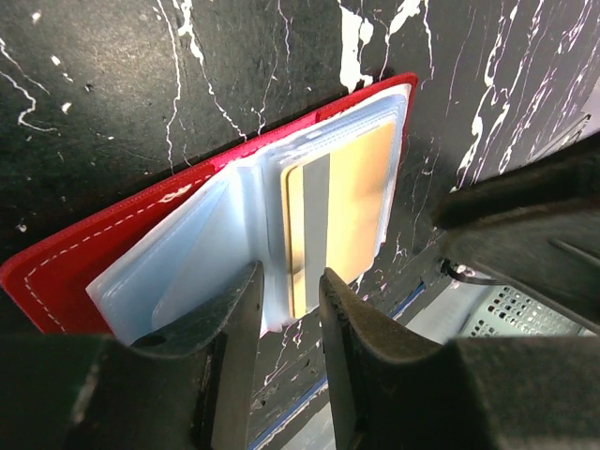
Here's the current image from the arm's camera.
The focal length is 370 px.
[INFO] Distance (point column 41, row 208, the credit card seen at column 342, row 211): 105 millimetres
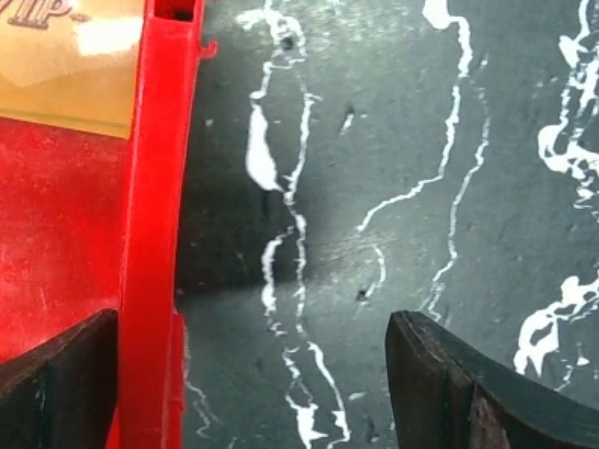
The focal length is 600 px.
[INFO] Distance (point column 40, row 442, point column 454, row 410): 63 millimetres
